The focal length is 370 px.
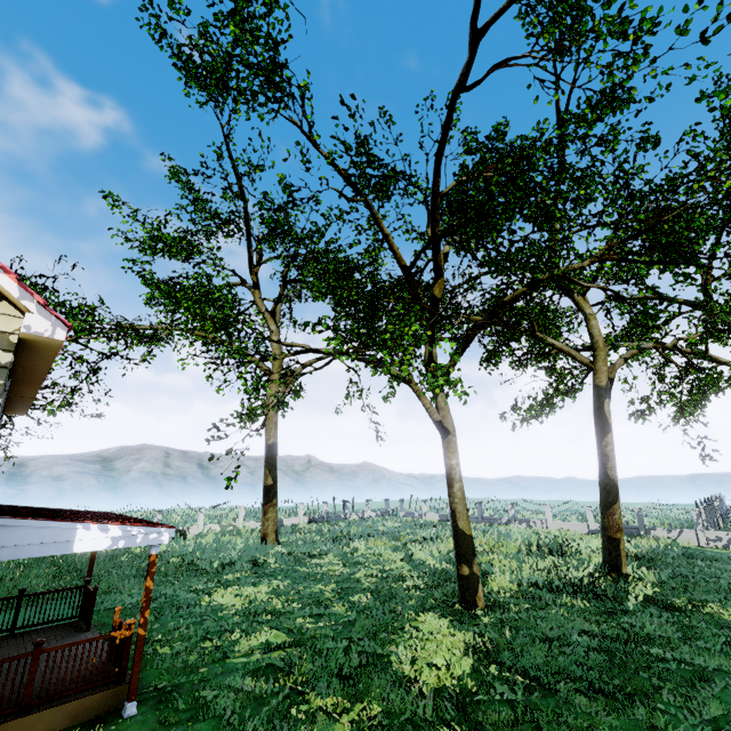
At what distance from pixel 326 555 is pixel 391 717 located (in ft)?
52.2

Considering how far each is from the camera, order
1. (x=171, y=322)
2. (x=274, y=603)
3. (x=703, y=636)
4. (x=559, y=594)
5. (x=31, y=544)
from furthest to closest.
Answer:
(x=171, y=322) → (x=559, y=594) → (x=274, y=603) → (x=703, y=636) → (x=31, y=544)

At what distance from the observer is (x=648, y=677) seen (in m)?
7.95

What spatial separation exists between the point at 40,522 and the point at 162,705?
4256 mm

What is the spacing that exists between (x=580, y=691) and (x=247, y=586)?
1235 centimetres

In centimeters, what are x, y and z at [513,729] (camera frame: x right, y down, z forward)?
(254, 624, 627)

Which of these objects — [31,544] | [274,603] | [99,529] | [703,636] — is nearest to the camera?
[31,544]

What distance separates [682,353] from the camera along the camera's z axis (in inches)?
853

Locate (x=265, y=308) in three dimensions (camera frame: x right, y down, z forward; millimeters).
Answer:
(-7810, -4418, 28562)

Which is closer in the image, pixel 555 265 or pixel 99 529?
pixel 99 529

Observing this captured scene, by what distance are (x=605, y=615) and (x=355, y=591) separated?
8551mm

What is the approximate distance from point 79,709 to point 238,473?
6.83m

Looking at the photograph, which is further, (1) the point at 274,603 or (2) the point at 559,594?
(2) the point at 559,594

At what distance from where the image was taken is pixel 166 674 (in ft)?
25.9

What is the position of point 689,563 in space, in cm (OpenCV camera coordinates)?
(1647, 1008, 1859)

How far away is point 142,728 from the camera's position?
21.0 feet

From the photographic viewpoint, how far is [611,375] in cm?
1881

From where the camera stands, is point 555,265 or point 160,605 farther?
point 555,265

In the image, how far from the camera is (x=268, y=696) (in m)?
7.17

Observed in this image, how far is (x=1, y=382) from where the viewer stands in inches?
198

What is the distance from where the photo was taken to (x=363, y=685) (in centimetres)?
727

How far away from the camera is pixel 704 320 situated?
2567 cm

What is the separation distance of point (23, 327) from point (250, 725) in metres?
7.50
